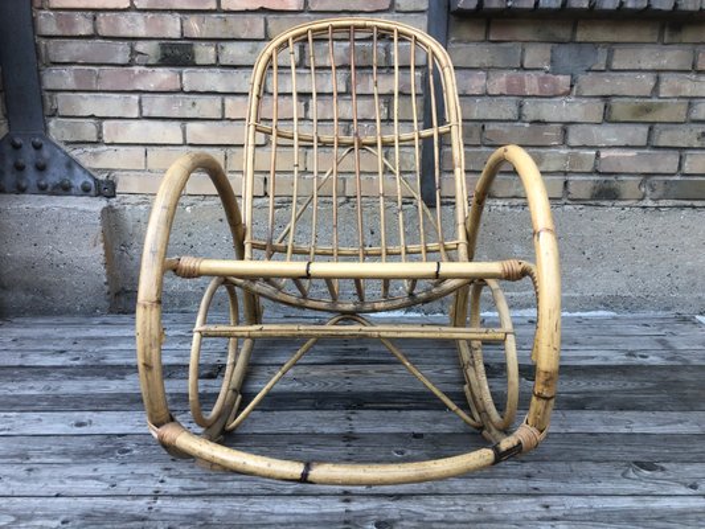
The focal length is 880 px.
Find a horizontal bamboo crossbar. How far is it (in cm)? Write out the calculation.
Position in the image: (345, 270)
Opposite edges: (165, 267), (523, 275)
Span in the image = √((523 − 165)² + (275 − 267)²) = 358 px
Physical span ≈ 64.6 cm
Distance = focal length × physical span / span in the image = 880 × 64.6 / 358 = 158.8 cm
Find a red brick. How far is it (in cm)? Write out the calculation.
Position in the image: (138, 25)
Opposite edges: (95, 24), (180, 27)
Span in the image = √((180 − 95)² + (27 − 24)²) = 85 px
Physical span ≈ 22.2 cm
Distance = focal length × physical span / span in the image = 880 × 22.2 / 85 = 229.8 cm
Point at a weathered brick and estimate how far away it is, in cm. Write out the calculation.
Position in the image: (562, 110)
Opposite edges: (521, 110), (603, 111)
Span in the image = √((603 − 521)² + (111 − 110)²) = 82 px
Physical span ≈ 22.1 cm
Distance = focal length × physical span / span in the image = 880 × 22.1 / 82 = 237.2 cm
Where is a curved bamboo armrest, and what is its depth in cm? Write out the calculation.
Position in the image: (542, 273)
Opposite edges: (511, 146), (548, 426)
Span in the image = √((548 − 511)² + (426 − 146)²) = 282 px
Physical span ≈ 50.3 cm
Distance = focal length × physical span / span in the image = 880 × 50.3 / 282 = 157.0 cm
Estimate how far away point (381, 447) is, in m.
1.832
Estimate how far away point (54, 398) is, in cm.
199.9
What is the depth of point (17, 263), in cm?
241.2
